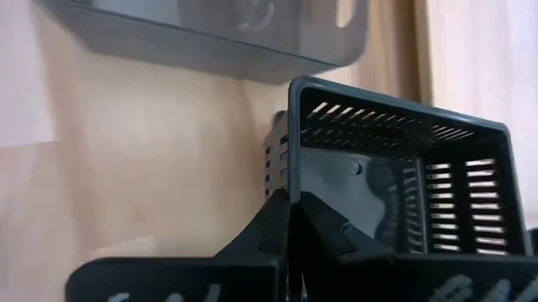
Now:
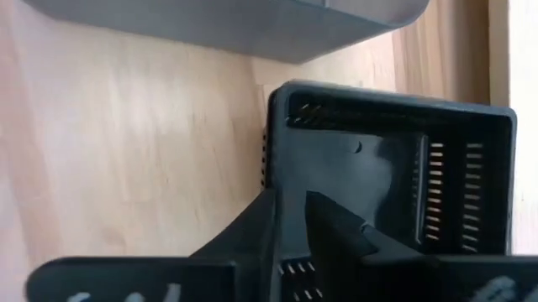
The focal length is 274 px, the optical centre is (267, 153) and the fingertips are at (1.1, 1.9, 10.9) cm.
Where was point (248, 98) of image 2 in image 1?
[242, 113]
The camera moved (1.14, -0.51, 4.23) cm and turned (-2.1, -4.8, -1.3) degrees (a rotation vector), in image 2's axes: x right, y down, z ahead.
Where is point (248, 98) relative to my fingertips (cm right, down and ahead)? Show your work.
In image 1: (242, 113)
Lens distortion: small
Corrected for the turn = (242, 113) rotated by (2.1, 4.8, 1.3) degrees = (266, 103)
Shift in x = 266 − 248 = 18 px
Pixels from centre = 266 − 267 = -1 px
Depth = (focal length × move right − pixels from centre × move ahead) / shift = (274 × 1.14 − (-1) × 4.23) / 18 = (312.36 − (-4.23)) / 18 = 316.59 / 18 = 17.6 cm
Right of the camera = (x − centre x) × depth / focal length = (248 − 267) × 17.6 / 274 = -1.2 cm
Down from the camera = (y − centre y) × depth / focal length = (98 − 153) × 17.6 / 274 = -3.5 cm
Offset = (right, down, depth) − fingertips = (-1.2, -3.5, 17.6) − (1.1, 1.9, 10.9) = (-2.3, -5.4, 6.7) cm
Between the fingers? no
